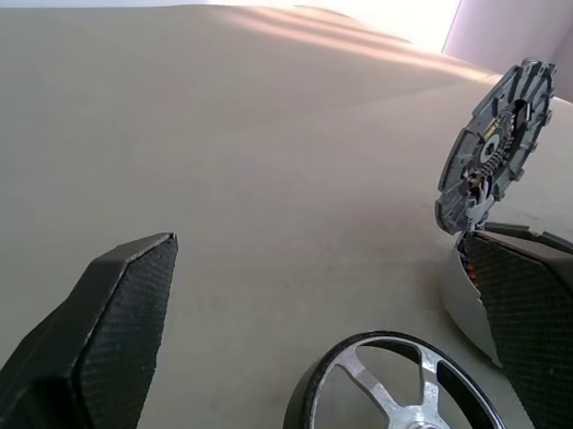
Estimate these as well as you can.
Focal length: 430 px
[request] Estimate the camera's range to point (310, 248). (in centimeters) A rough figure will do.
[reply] ~24 centimeters
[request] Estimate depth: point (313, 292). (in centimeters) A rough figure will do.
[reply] ~22 centimeters
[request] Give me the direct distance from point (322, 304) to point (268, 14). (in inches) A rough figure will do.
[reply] ~26 inches
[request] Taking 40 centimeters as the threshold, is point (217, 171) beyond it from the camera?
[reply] Nope
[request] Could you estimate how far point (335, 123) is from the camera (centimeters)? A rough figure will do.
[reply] ~39 centimeters
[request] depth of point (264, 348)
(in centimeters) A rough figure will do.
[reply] ~18 centimeters
